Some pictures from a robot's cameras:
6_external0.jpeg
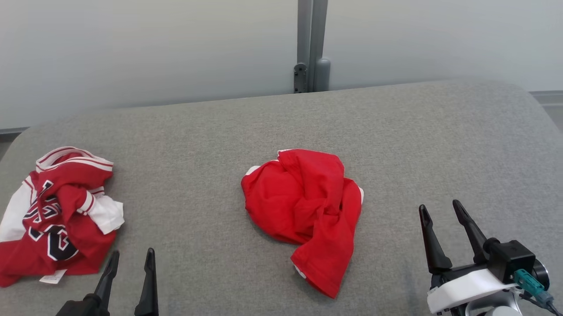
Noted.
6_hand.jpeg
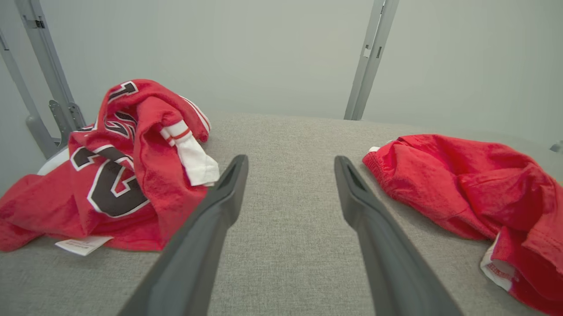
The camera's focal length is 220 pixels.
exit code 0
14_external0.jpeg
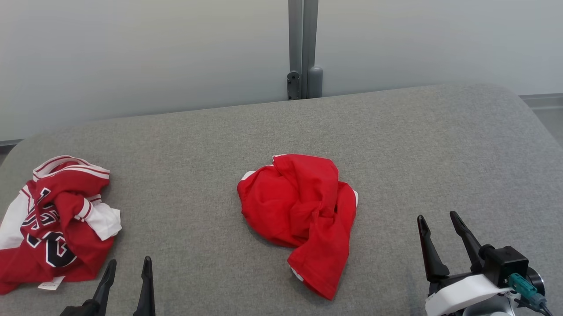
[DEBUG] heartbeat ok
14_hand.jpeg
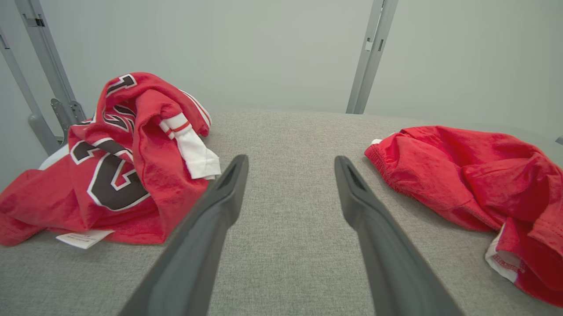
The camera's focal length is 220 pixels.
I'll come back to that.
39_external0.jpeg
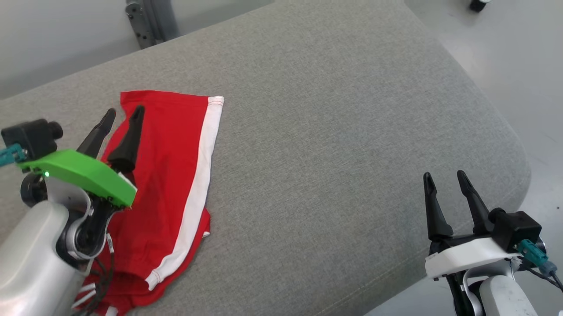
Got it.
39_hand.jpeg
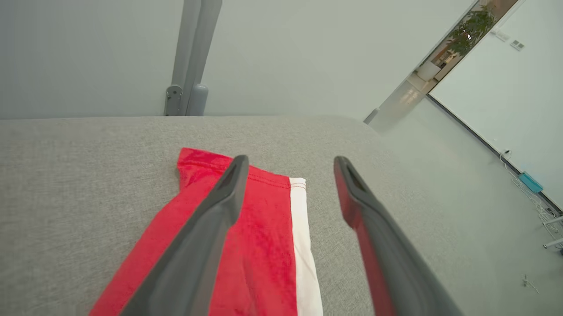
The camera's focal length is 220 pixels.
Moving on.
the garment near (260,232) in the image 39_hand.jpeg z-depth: 20.7 centimetres.
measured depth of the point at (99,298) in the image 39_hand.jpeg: 12.8 centimetres.
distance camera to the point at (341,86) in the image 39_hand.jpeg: 87.5 centimetres.
